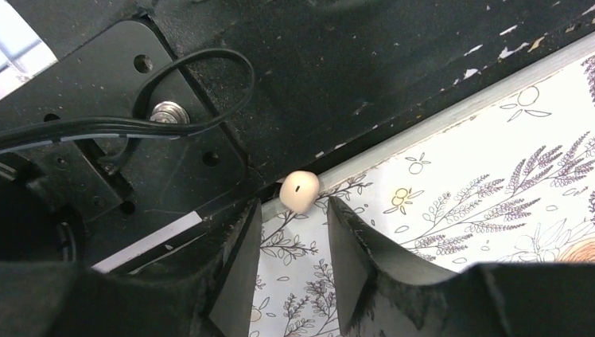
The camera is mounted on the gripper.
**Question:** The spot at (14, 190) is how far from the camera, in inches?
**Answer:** 4.5 inches.

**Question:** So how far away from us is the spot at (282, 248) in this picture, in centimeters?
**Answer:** 16.2 centimeters.

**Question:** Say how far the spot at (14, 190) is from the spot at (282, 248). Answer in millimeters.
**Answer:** 105 millimeters.

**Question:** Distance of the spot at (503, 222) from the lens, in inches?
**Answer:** 6.4 inches.

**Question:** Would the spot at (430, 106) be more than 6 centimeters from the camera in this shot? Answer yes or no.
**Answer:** Yes.

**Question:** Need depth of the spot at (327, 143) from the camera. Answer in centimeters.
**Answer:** 14.0 centimeters.

